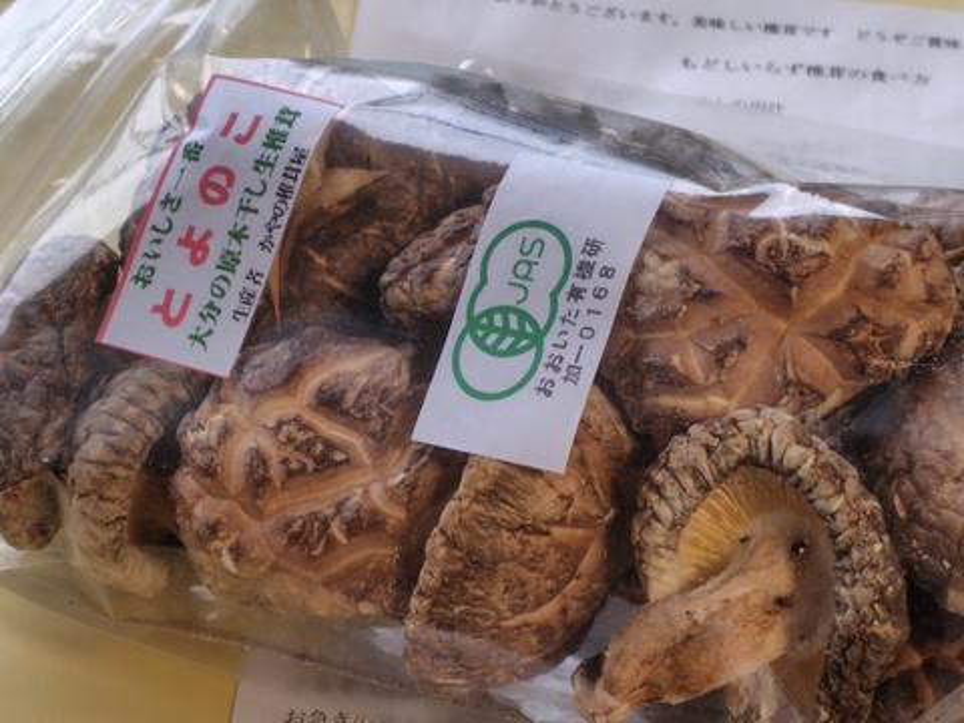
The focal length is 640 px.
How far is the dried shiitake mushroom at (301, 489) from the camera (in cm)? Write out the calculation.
Edges: (174, 474), (460, 474)
True span ≈ 4.7 cm
Apparent span = 460 − 174 = 286 px
Depth = focal length × true span / apparent span = 640 × 4.7 / 286 = 10.5 cm
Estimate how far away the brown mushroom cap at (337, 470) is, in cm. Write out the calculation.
Edges: (174, 474), (460, 474)
True span ≈ 4.7 cm
Apparent span = 460 − 174 = 286 px
Depth = focal length × true span / apparent span = 640 × 4.7 / 286 = 10.5 cm
